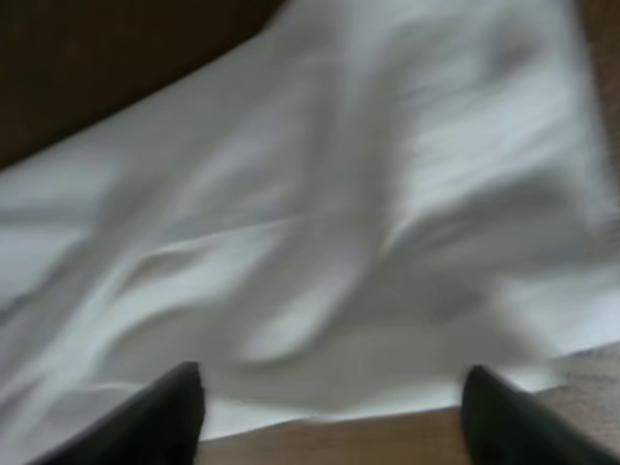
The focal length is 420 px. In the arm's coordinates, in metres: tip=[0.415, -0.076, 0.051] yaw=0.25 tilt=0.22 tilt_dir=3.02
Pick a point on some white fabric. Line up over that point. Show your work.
White fabric: pixel (319, 226)
Spot straight below the gripper: (366, 271)
Gap right in the picture ≈ -0.017 m
Gap up in the picture ≈ 0.016 m
Picture right, in the arm's axes = (cos(yaw), sin(yaw)) = (cos(0.25), sin(0.25)) = (0.969, 0.247)
Picture up, in the arm's axes = (-sin(yaw), cos(yaw)) = (-0.247, 0.969)
Move = gap right · picture right + gap up · picture up = -0.017 · (0.969, 0.247) + 0.016 · (-0.247, 0.969) = (-0.020, 0.011) m
Goal = tip + move = (0.415, -0.076) + (-0.020, 0.011) = (0.395, -0.065) m
Length of the move = √((-0.020)² + 0.011²) = 0.023 m
Lined up before moving (within 0.02 m)? 0.023 ≥ 0.02, so no
